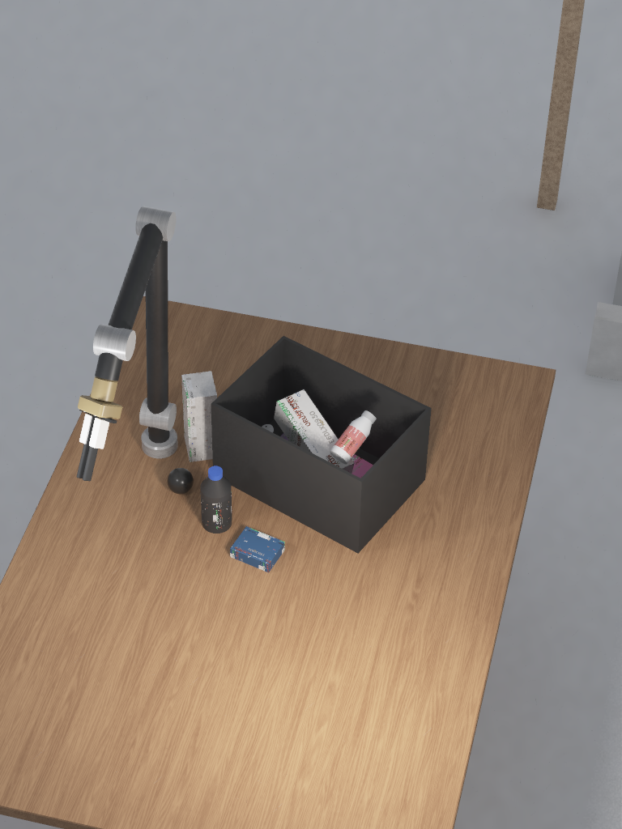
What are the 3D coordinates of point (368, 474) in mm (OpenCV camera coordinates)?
(117, 122, 3766)

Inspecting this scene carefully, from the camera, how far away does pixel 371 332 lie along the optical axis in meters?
5.392

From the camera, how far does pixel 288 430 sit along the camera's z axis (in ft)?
12.968

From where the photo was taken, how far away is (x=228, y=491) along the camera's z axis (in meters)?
3.873

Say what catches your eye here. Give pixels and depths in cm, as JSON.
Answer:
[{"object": "box", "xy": [257, 549], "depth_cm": 387.3}]

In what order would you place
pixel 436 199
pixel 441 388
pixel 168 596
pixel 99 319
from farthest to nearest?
pixel 436 199 → pixel 99 319 → pixel 441 388 → pixel 168 596

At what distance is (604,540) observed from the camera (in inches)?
190.64

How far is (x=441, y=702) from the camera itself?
364.1cm

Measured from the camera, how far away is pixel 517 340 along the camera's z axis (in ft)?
17.640

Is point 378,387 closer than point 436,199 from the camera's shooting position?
Yes

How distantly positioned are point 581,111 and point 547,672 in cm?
232.6

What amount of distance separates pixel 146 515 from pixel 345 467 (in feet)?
1.454

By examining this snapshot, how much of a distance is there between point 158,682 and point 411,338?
6.421 ft

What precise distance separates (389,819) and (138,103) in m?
3.320

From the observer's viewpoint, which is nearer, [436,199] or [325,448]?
[325,448]

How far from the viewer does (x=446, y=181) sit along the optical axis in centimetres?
589.3

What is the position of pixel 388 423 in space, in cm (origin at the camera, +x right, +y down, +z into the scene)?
(16.6, 2.0, 400.7)

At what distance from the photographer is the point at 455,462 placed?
13.438ft
